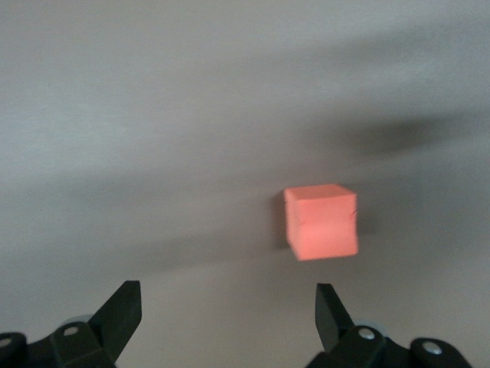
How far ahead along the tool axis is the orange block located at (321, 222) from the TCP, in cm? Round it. Approx. 12 cm.
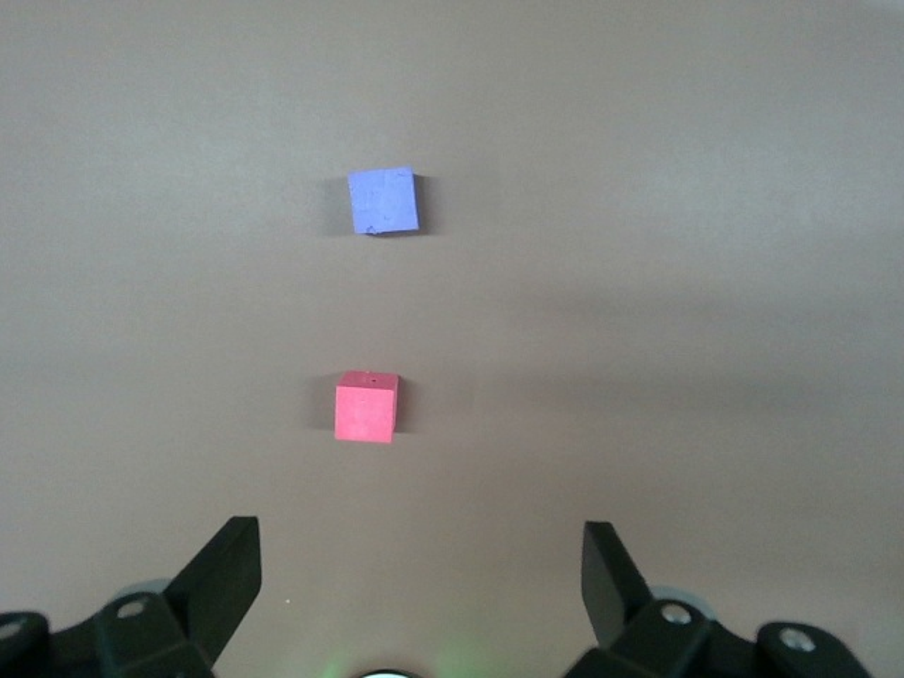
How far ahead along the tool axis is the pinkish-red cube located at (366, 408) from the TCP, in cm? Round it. Approx. 40 cm.
